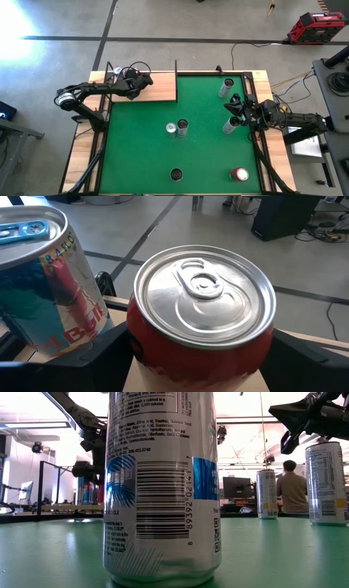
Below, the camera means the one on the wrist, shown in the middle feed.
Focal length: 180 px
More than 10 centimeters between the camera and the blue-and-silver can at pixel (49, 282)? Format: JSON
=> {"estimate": false}
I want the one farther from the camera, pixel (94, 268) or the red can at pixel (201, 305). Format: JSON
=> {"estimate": "pixel (94, 268)"}
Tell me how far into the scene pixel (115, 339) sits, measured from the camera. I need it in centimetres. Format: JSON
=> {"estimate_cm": 7.5}
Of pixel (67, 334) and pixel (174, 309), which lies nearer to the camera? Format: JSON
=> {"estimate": "pixel (174, 309)"}
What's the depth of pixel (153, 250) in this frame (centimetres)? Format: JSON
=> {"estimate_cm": 185.3}
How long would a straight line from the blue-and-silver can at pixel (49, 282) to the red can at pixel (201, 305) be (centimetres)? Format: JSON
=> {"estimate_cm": 6.7}
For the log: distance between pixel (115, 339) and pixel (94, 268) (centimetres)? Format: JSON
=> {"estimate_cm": 174.3}
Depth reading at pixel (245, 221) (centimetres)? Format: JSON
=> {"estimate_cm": 239.2}
